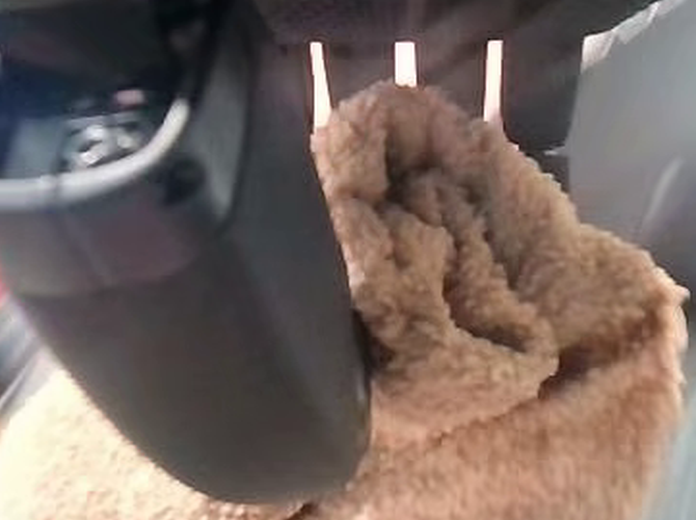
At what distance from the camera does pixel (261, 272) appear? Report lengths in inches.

Its depth is about 2.6in.

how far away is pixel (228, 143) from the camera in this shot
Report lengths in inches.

Roughly 2.3in from the viewpoint.

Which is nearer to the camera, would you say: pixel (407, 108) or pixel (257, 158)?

Pixel (257, 158).

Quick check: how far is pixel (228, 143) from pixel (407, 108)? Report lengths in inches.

Just about 1.6in.

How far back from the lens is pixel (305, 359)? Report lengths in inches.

It's roughly 3.2in from the lens.

